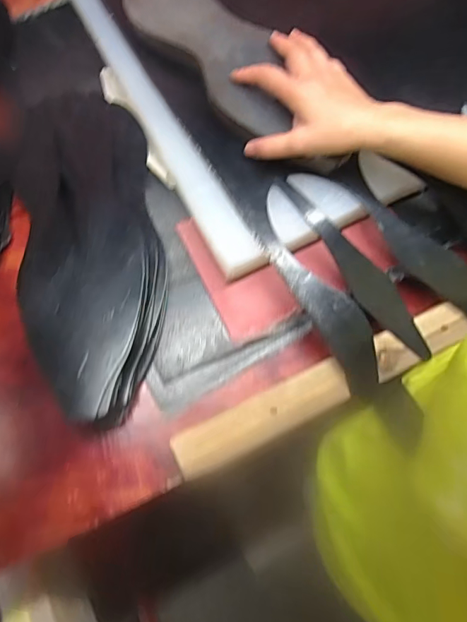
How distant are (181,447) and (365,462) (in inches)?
6.02

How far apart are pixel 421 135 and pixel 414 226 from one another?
11.2 centimetres

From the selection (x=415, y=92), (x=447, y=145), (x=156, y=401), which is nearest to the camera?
(x=447, y=145)

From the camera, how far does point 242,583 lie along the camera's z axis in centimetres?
131.5

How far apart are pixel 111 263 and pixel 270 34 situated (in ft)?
0.942

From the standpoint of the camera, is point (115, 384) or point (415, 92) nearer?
point (115, 384)

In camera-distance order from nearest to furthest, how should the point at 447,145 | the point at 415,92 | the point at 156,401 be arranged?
the point at 447,145, the point at 156,401, the point at 415,92

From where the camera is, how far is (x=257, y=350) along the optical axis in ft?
1.372

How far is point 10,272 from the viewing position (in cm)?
42.4

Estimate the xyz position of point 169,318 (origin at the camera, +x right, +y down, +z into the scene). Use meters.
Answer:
(-0.062, 0.004, 0.424)

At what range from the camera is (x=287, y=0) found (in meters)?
0.627

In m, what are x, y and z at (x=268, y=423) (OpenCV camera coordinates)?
(0.024, 0.083, 0.386)

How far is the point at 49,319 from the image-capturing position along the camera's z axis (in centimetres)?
37.2

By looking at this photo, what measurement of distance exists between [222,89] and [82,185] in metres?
0.167

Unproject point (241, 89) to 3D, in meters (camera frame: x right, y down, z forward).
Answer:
(0.008, -0.215, 0.403)

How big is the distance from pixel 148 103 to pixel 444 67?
32.3cm

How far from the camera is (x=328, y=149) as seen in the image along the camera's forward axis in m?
0.376

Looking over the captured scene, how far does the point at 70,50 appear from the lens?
501 mm

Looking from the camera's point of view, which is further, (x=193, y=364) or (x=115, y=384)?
(x=193, y=364)

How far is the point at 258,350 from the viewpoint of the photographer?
16.47 inches

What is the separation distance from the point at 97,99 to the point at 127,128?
54mm

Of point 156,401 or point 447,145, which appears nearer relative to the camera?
point 447,145

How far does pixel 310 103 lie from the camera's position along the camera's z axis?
1.209 feet
